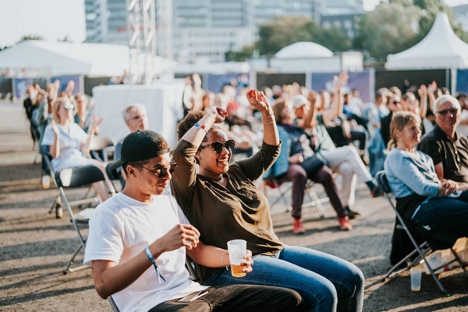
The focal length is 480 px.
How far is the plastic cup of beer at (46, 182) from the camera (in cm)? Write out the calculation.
Endpoints: (46, 175), (45, 189)
Actual span ≈ 23.7 cm
Span in pixels = √((46 − 45)² + (189 − 175)²) = 14 px
Depth = focal length × actual span / span in pixels = 480 × 23.7 / 14 = 812.6 cm
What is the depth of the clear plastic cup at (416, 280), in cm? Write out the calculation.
Endpoints: (416, 267), (416, 291)
Actual span ≈ 20.9 cm
Span in pixels = 291 − 267 = 24 px
Depth = focal length × actual span / span in pixels = 480 × 20.9 / 24 = 418.0 cm
